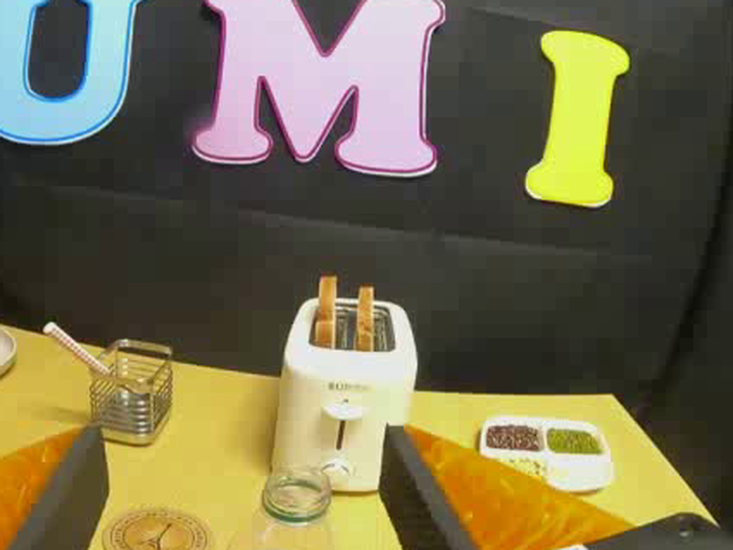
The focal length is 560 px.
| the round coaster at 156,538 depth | 41.1 cm |
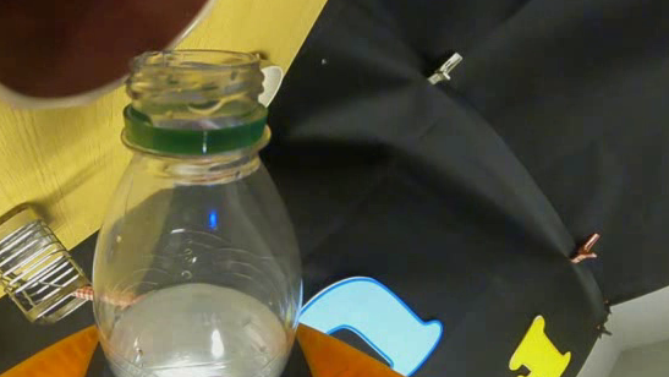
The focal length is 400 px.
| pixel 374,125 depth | 93.8 cm |
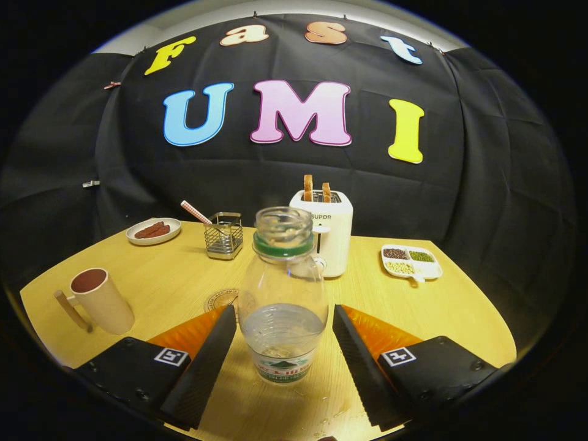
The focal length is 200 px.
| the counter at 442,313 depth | 25.5 cm |
